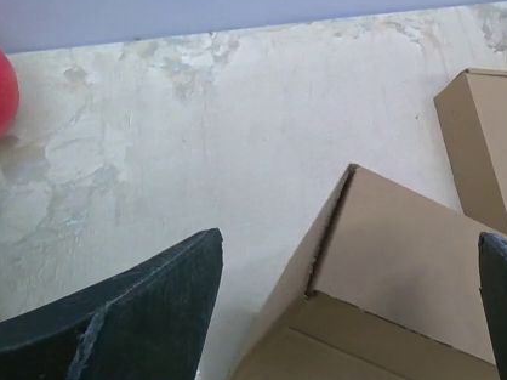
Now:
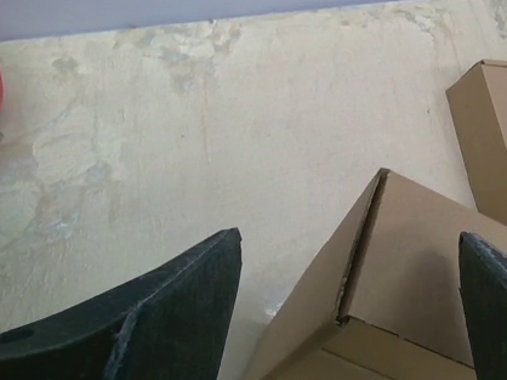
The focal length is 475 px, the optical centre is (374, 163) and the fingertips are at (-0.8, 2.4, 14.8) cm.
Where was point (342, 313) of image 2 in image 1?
[310, 288]
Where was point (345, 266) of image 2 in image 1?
[314, 248]
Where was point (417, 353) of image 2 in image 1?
[381, 326]
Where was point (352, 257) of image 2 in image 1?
[321, 241]
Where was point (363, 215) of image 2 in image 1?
[332, 205]
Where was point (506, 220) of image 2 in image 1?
[487, 220]
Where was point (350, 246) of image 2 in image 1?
[320, 231]
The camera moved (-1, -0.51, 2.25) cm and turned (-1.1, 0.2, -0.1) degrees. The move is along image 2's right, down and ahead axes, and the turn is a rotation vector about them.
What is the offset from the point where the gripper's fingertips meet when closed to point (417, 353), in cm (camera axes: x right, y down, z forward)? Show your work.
Match in image 1: (381, 326)
Lens distortion: small
Without the rotation = (381, 326) rotated by (1.1, -0.2, 0.1) degrees = (379, 316)
Parallax in x = 379 - 417 = -38 px
Pixels from centre = 379 - 374 = 5 px
Depth = (focal length · move right - pixels from centre · move ahead) / parallax = (475 · (-1) - 5 · 2.25) / (-38) = (-475 - 11.25) / (-38) = -486.25 / (-38) = 12.8 cm
Right of the camera = (x - centre x) · depth / focal length = (417 - 374) · 12.8 / 475 = 1.2 cm
Down from the camera = (y - centre y) · depth / focal length = (353 - 163) · 12.8 / 475 = 5.1 cm
Offset = (right, down, depth) - fingertips = (1.2, 5.1, 12.8) - (-0.8, 2.4, 14.8) = (2.0, 2.7, -2.0) cm
Between the fingers? maybe
